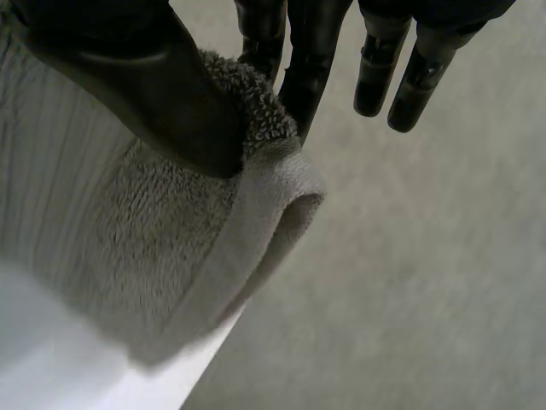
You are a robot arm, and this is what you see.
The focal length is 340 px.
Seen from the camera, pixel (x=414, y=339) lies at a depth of 60.1 cm.
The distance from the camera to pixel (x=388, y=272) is 59.7 cm.
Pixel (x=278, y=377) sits 67.6 cm from the camera.
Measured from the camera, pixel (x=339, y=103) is 57.8 cm away.
